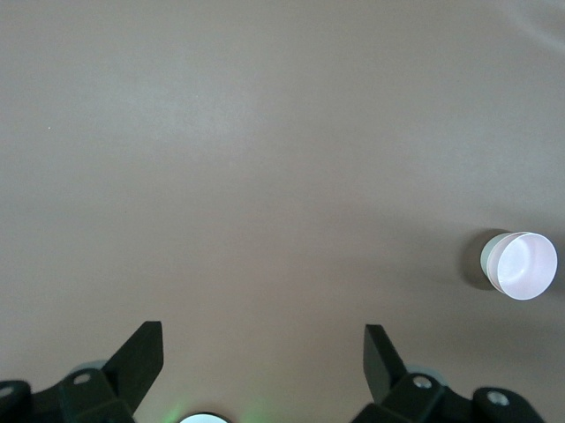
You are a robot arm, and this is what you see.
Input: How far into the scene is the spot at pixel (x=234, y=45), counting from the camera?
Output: ~611 mm
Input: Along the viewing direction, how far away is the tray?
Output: Can't see any tray
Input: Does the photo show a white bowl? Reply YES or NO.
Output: YES
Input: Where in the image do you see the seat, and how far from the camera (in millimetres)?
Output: Not found
